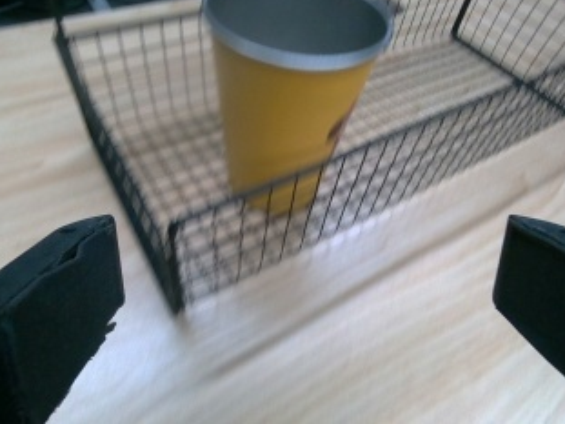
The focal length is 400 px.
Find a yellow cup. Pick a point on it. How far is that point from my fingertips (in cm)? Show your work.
Where the fingertips would meet: at (302, 232), depth: about 11.4 cm
Yellow cup: at (302, 37), depth: about 22.2 cm
Forward = object depth - fingertip depth = 22.2 - 11.4 = 10.8 cm
Right of the fingertips: about 0.9 cm
Down from the fingertips: about -10.2 cm
Distance = sqrt(forward^2 + right^2 + down^2) = sqrt(10.8^2 + 0.9^2 + (-10.2)^2) = 14.9 cm
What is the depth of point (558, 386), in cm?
19.8
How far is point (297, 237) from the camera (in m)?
0.238
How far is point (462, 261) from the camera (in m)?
0.239
